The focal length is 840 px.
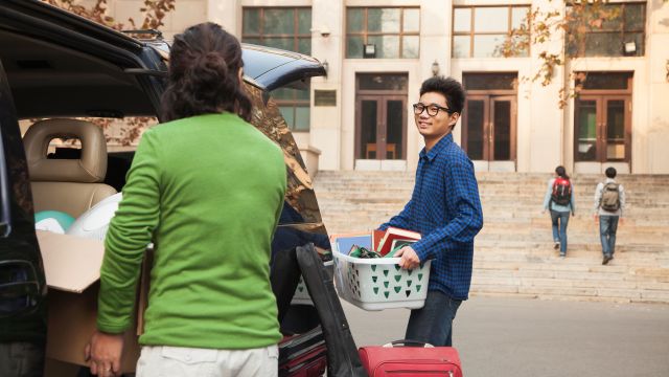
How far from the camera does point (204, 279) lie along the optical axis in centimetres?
230

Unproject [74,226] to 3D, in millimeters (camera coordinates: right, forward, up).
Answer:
(-991, 3191, -146)

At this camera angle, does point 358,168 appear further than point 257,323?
Yes

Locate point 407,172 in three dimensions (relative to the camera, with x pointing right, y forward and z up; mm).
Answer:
(2256, 25969, 503)

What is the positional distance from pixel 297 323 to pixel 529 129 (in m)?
27.7

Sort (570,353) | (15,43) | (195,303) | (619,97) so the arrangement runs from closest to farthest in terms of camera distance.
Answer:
(195,303)
(15,43)
(570,353)
(619,97)

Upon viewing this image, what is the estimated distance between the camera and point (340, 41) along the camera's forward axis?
30766 millimetres

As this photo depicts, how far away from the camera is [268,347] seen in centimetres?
241

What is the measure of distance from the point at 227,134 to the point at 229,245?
32 cm

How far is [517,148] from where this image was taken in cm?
3041

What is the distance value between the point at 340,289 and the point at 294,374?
75 cm

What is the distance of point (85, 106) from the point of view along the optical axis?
17.2 feet

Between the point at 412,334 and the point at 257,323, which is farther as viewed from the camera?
the point at 412,334

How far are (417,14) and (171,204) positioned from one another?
98.1 ft

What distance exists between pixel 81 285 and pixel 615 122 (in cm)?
3035

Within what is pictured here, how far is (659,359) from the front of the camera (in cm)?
771

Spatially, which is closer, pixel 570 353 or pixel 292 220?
pixel 292 220

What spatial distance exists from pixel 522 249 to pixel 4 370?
16.1 meters

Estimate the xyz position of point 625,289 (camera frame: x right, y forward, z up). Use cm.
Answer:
(483, 1387, -167)

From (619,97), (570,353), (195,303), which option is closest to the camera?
(195,303)

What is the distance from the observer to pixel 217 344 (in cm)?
228

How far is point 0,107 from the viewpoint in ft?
7.44

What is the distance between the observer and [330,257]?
385 cm
